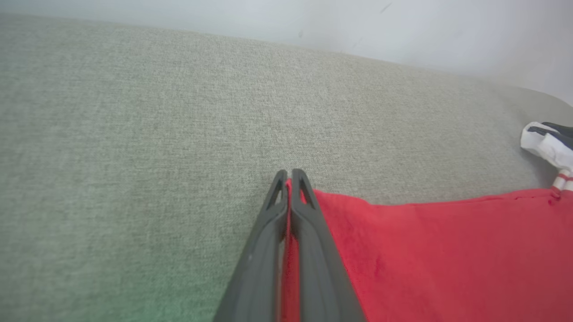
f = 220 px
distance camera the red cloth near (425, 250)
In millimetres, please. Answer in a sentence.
From the lens, the red cloth near (425, 250) is about 128 mm away.
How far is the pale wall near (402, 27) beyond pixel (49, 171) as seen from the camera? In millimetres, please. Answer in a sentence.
The depth gap between pixel (49, 171) and the farther pale wall near (402, 27) is 271 mm.
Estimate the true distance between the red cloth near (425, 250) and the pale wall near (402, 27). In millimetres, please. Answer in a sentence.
The pale wall near (402, 27) lies at a distance from the red cloth near (425, 250) of about 398 mm.
